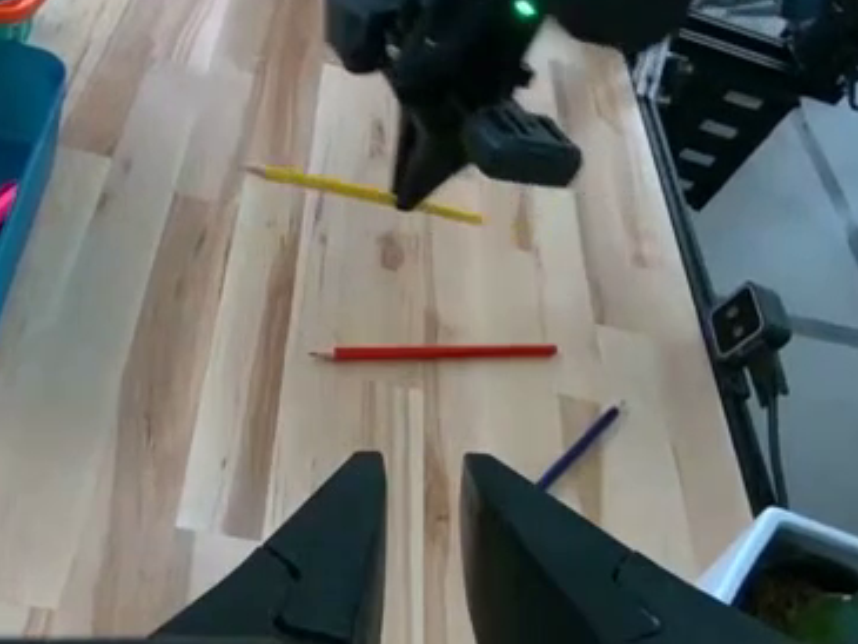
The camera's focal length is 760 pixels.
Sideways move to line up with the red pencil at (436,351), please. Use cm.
3 centimetres right to line up with the red pencil at (436,351).
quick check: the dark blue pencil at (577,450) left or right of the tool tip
Hmm, right.
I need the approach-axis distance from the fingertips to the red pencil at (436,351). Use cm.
About 37 centimetres, forward only.
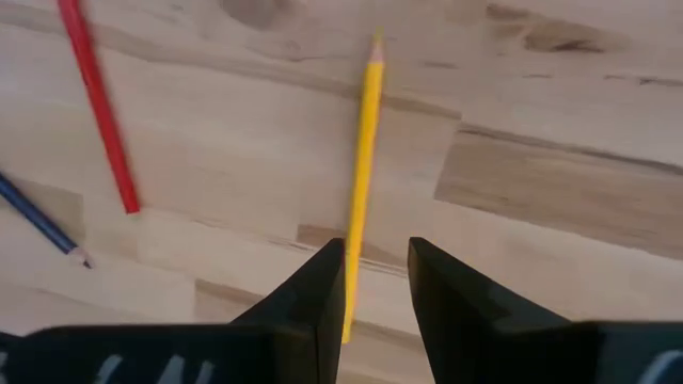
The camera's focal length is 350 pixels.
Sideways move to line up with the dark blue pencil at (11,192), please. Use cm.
21 centimetres left to line up with the dark blue pencil at (11,192).
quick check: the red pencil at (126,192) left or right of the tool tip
Hmm, left.
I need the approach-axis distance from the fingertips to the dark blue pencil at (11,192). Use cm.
About 9 centimetres, forward only.
